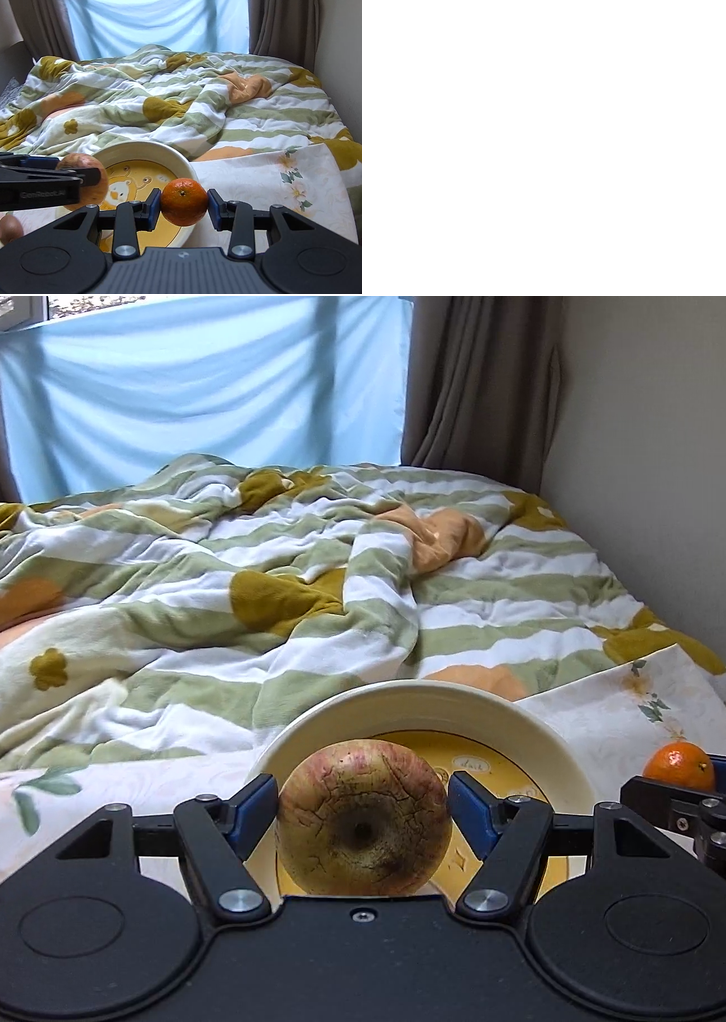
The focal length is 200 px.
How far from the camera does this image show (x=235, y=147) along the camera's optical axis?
519 mm

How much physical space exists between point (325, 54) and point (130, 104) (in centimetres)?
106.0

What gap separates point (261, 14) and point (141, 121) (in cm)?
98.6

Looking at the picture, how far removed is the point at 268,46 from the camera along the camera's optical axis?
41.45 inches

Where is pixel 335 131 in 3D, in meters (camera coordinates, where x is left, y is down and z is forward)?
(-0.518, -0.051, 0.513)

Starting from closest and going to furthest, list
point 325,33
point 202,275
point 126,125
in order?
1. point 202,275
2. point 126,125
3. point 325,33

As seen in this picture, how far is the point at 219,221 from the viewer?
0.313 ft

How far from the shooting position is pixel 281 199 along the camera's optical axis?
0.238 meters

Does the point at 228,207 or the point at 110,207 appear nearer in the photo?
the point at 228,207

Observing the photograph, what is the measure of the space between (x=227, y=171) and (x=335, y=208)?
0.576ft

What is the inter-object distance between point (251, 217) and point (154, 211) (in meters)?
0.054

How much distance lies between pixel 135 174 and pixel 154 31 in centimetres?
126.6

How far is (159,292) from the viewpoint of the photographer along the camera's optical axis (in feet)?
0.132

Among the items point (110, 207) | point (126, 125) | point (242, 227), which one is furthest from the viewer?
point (126, 125)

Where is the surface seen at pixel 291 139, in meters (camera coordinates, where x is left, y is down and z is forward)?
(-0.306, -0.020, 0.490)

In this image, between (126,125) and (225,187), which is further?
(126,125)

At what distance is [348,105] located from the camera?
66.6 cm

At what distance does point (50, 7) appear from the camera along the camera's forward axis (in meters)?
0.880

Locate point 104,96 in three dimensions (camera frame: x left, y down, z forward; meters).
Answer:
(0.334, -0.222, 0.800)

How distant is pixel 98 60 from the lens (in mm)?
1153

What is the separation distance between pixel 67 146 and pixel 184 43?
3.465 ft

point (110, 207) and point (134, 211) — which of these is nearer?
point (134, 211)

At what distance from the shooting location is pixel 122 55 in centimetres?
135.6
